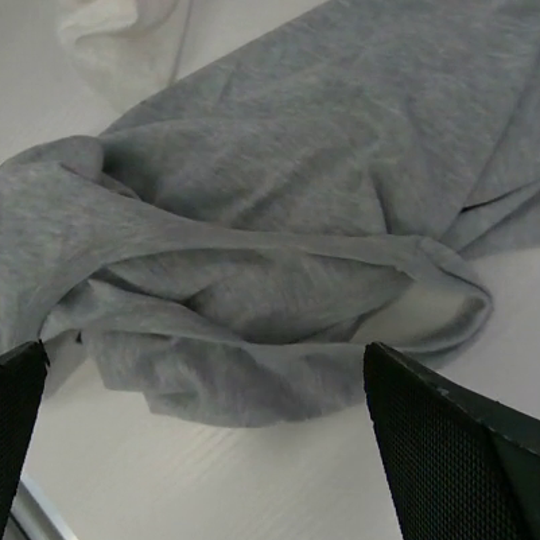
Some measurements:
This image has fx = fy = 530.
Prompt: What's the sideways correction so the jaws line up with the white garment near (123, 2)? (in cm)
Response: 4.6 centimeters left.

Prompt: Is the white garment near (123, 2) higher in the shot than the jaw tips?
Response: Yes.

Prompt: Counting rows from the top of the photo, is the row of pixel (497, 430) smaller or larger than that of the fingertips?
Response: Larger.

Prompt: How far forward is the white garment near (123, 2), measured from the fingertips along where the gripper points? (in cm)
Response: 22.4 centimeters.

